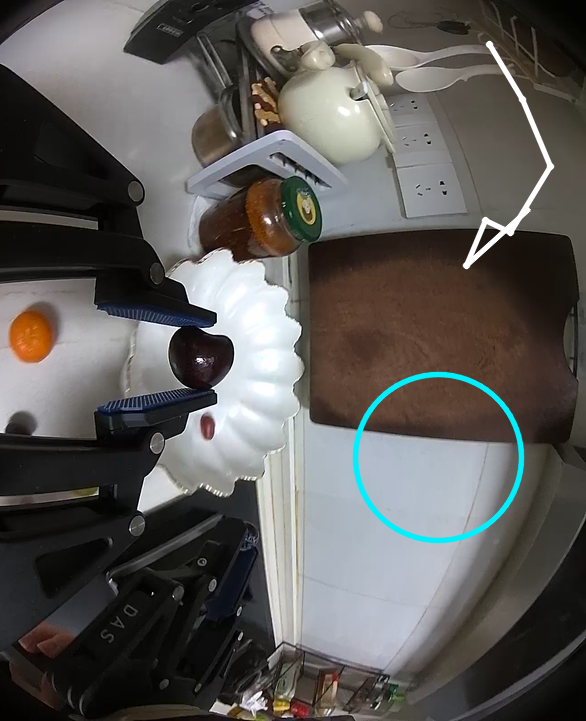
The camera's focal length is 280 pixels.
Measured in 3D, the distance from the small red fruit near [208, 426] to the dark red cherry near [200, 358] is 10 inches.
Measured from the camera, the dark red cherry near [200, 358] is 4 inches away.
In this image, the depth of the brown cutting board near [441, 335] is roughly 12 inches.
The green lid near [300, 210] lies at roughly 11 inches from the camera.
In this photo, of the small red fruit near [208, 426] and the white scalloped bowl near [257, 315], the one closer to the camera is the small red fruit.
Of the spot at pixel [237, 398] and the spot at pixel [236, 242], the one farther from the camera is the spot at pixel [237, 398].
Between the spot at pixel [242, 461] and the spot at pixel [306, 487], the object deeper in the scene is the spot at pixel [306, 487].
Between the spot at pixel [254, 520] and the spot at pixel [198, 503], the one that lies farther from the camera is the spot at pixel [254, 520].
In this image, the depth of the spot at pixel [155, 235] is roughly 11 inches.
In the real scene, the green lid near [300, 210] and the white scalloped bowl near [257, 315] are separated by 6 inches, point to point.
